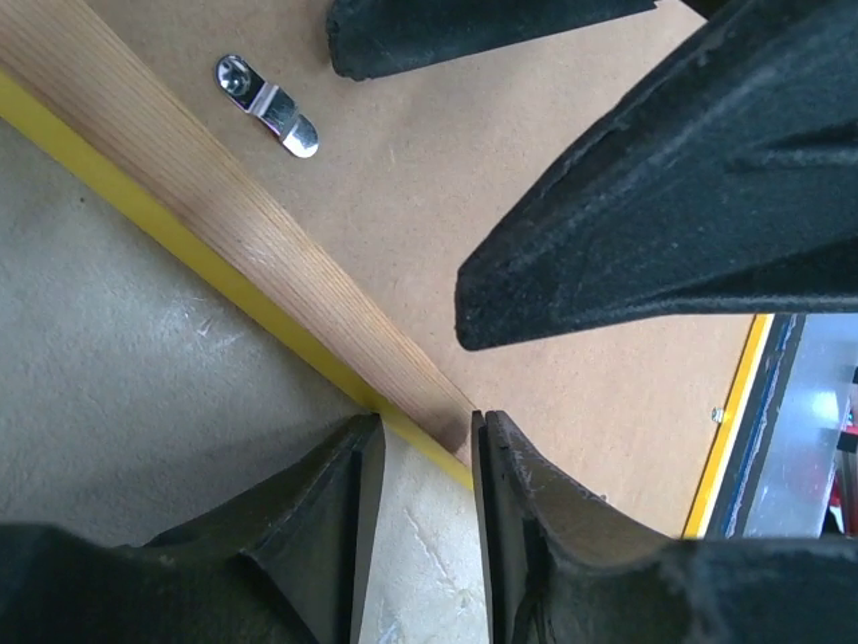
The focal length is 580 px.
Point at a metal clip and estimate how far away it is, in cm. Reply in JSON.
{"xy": [259, 97], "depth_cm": 11.4}
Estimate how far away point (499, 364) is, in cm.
18.9
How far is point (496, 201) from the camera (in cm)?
18.0
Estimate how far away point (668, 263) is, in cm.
7.0
